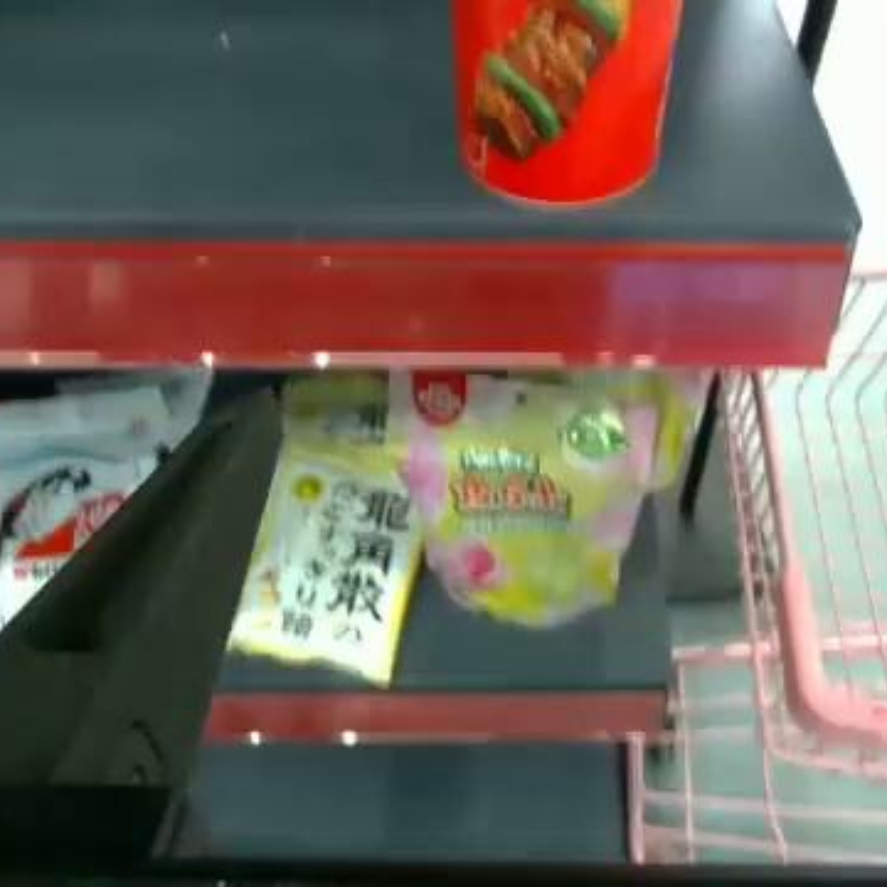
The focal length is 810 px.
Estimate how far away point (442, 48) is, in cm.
31.0
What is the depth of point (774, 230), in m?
0.241
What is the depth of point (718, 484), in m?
1.212
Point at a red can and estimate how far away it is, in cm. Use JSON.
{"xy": [562, 60], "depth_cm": 20.8}
